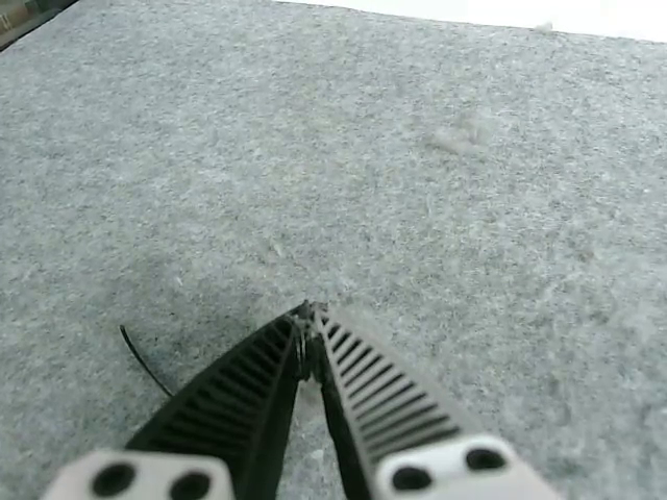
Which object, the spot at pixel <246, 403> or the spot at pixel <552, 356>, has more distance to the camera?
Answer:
the spot at pixel <552, 356>
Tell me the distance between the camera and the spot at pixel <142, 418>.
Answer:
0.204 m
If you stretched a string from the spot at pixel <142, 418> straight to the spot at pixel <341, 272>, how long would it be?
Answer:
0.114 m
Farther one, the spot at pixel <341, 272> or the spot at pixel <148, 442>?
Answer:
the spot at pixel <341, 272>
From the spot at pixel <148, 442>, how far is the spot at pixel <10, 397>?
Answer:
0.179 m
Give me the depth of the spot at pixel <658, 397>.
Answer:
0.194 m
